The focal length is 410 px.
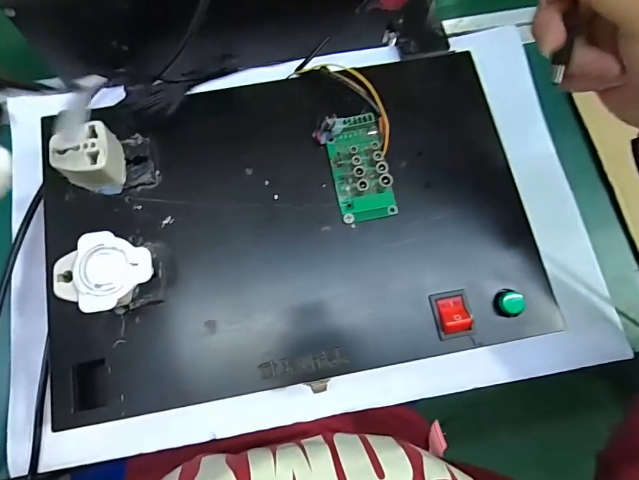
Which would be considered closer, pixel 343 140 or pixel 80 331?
pixel 80 331

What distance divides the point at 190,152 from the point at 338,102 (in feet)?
0.419

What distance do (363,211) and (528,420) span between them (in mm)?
627

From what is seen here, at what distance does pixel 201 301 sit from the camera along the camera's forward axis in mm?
281

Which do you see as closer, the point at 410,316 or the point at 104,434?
the point at 410,316

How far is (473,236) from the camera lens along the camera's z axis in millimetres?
307

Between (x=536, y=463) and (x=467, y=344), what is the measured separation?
601 millimetres

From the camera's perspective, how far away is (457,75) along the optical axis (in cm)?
33.3

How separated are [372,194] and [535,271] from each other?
0.128 meters

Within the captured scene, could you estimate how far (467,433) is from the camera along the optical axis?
2.673ft

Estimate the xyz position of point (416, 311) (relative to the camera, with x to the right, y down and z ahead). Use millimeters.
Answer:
(66, 49, 285)

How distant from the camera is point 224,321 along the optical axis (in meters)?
0.280

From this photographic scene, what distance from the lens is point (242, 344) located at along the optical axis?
278 mm

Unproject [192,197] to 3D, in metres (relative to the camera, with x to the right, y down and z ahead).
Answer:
(-0.095, -0.032, 0.299)

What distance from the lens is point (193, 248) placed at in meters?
0.287

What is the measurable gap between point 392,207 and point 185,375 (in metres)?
0.186

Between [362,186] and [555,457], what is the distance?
665 mm

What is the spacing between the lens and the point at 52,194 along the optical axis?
28.6cm

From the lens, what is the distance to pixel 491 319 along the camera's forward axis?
0.294 metres

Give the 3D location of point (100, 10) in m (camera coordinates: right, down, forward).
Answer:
(-0.163, -0.172, 0.293)

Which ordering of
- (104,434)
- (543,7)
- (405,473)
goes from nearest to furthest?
(543,7)
(405,473)
(104,434)

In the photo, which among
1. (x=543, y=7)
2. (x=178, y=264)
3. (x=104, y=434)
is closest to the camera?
(x=543, y=7)

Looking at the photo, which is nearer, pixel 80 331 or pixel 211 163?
pixel 80 331
